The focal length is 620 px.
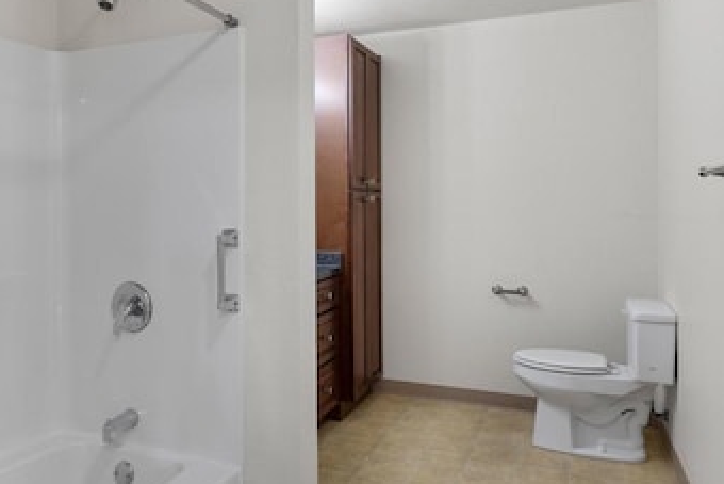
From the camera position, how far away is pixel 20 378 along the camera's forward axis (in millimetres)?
2032

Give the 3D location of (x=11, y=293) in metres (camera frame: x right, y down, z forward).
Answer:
(-1.21, 0.18, 1.99)

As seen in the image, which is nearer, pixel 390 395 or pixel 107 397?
pixel 107 397

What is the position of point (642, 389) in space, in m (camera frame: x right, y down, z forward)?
(1.30, 0.68, 3.24)

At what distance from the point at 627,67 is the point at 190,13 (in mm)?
2688

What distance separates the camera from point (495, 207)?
156 inches

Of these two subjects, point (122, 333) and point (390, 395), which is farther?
point (390, 395)

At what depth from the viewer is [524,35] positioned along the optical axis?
382cm

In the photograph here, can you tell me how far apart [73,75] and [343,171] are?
1720mm

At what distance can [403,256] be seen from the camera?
4161 millimetres

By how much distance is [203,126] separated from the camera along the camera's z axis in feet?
6.29

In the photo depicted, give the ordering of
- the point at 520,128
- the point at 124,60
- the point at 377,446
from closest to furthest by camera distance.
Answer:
the point at 124,60, the point at 377,446, the point at 520,128

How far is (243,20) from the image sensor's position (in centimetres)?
187

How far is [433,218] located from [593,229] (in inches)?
35.7

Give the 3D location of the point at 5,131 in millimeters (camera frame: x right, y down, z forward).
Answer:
(-1218, -378, 1934)

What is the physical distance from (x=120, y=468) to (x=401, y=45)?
305 centimetres

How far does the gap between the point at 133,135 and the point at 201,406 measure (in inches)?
36.8

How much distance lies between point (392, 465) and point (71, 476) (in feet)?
5.02

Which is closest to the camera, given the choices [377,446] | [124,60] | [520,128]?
[124,60]

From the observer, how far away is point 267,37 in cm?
185

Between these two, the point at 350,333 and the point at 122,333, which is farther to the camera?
the point at 350,333

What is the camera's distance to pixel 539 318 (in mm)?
3916

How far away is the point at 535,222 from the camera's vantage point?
12.8 ft
